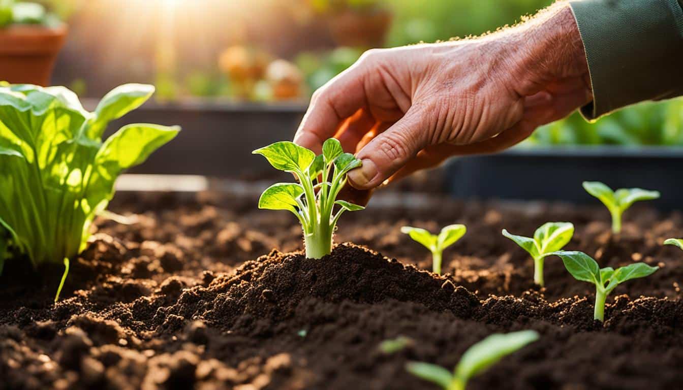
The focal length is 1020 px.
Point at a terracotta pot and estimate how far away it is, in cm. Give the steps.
Location: (361, 28)
Opposite edges: (330, 30), (391, 25)
Size in pixels = √((391 - 330)² + (30 - 25)²) = 61 px
Actual size ≈ 15.6 cm
Depth = focal length · actual size / size in pixels = 1020 · 15.6 / 61 = 260.9 cm
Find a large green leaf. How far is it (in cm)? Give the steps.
Location: (491, 352)
Opposite edges: (456, 371), (533, 330)
Size in pixels = √((533 - 456)² + (371 - 330)²) = 87 px
Actual size ≈ 5.3 cm
Depth = focal length · actual size / size in pixels = 1020 · 5.3 / 87 = 62.1 cm
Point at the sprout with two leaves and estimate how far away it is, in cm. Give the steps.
Location: (311, 190)
Opposite edges: (300, 146), (326, 254)
Size in pixels = √((326 - 300)² + (254 - 146)²) = 111 px
Actual size ≈ 8.8 cm
Depth = focal length · actual size / size in pixels = 1020 · 8.8 / 111 = 80.9 cm
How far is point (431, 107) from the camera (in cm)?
87.6
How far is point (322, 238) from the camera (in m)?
0.821
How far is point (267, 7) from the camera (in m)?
3.268
